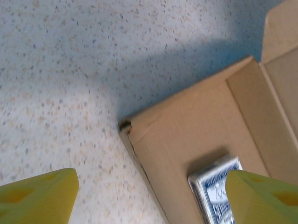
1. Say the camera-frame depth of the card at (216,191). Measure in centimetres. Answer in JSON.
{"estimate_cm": 20.4}
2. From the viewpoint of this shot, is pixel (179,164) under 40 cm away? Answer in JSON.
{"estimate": true}
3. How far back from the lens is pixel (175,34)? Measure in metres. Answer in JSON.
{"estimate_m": 0.232}
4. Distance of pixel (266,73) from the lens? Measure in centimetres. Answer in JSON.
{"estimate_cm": 20.2}
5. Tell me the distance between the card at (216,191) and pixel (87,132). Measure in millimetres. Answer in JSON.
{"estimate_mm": 158}
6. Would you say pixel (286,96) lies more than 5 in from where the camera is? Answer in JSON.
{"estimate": true}
